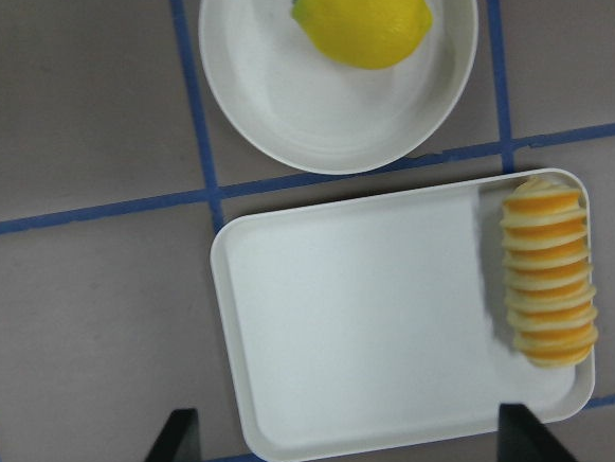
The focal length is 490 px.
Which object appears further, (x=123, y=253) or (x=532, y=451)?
(x=123, y=253)

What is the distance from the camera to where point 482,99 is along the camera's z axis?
0.391 m

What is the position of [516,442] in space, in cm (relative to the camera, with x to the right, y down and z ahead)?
(5.6, 5.7, 13.2)

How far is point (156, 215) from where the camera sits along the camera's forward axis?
0.404m

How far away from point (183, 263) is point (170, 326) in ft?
0.189

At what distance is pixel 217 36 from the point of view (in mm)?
364

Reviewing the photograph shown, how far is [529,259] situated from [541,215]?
3.5 cm

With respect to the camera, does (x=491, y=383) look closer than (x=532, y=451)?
No

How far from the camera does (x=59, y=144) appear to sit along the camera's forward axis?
0.392 m

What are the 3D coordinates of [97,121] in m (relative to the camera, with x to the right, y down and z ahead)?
(-0.165, -0.086, 0.390)

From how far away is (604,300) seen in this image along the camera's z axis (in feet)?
1.386

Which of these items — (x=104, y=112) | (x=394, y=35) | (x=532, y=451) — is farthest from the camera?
(x=104, y=112)

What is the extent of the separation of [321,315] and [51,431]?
26.4 centimetres

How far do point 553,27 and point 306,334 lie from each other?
315mm

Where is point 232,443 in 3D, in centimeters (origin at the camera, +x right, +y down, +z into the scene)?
(-6.8, 19.1, 44.1)

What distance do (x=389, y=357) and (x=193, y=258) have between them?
18.9 cm

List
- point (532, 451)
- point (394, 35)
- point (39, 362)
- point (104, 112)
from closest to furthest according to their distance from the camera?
point (532, 451), point (394, 35), point (104, 112), point (39, 362)

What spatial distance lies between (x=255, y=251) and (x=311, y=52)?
0.163 meters

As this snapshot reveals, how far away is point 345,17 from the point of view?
1.043 ft

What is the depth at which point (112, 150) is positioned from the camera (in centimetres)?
39.4

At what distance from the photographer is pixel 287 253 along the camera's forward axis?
0.409 metres

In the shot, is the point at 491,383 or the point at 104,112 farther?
the point at 491,383

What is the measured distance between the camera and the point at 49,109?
387 mm
